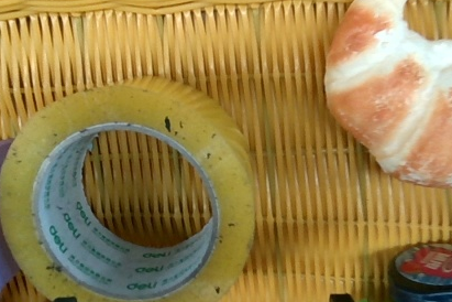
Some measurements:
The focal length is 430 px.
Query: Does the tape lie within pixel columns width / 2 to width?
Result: No
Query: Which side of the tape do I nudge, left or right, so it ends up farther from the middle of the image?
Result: Right
